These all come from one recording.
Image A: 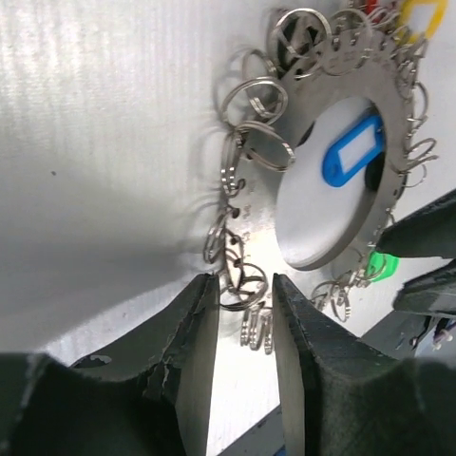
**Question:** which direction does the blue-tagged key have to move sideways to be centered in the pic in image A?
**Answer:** left

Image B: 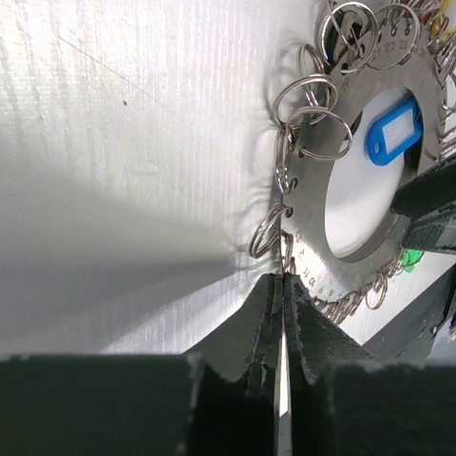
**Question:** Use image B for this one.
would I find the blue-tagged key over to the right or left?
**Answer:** right

